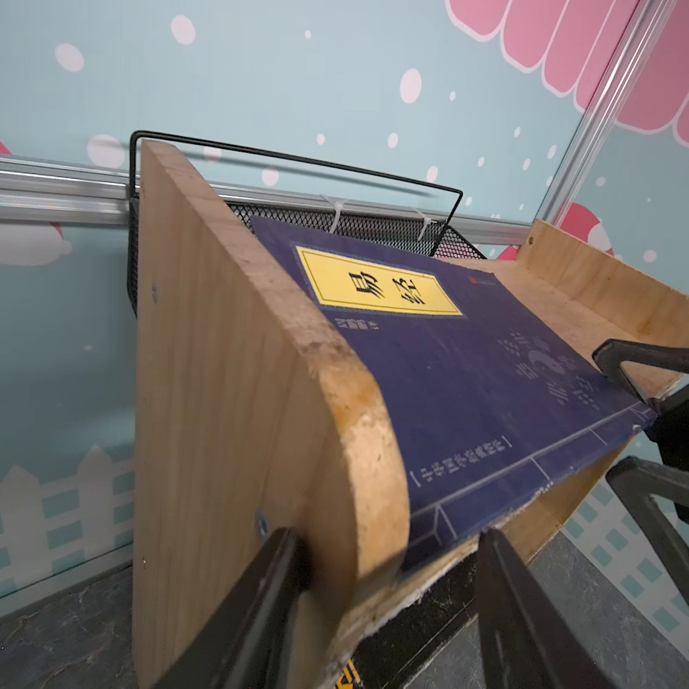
### In this image, how far are the gripper's fingertips from the yellow label at pixel column 351, row 283?
[A] 5.5 centimeters
[B] 10.6 centimeters
B

### In this image, how far are the gripper's fingertips from the blue cover at pixel column 503, row 410?
[A] 13.7 centimeters
[B] 4.9 centimeters
[C] 8.2 centimeters
[D] 2.9 centimeters
C

